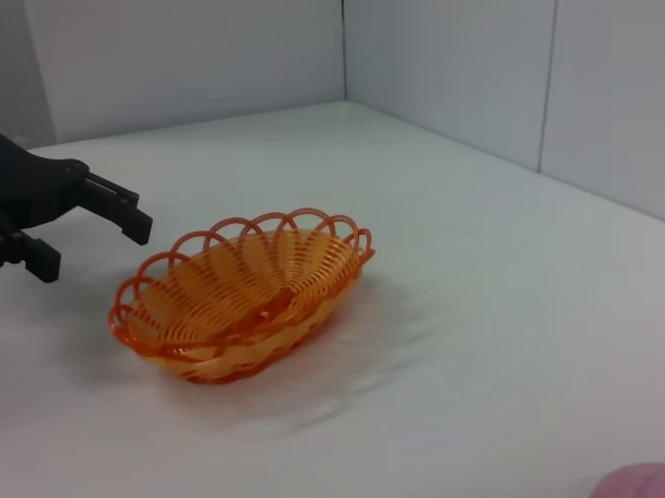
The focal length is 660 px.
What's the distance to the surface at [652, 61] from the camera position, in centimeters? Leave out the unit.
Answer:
48.6
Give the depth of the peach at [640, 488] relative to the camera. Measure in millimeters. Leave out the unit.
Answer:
227
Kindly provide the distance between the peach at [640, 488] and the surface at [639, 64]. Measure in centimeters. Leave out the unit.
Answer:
37.1
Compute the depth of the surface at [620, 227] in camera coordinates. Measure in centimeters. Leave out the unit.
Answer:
50.8
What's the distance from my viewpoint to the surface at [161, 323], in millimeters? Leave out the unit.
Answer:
378
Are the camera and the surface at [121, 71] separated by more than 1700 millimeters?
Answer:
No
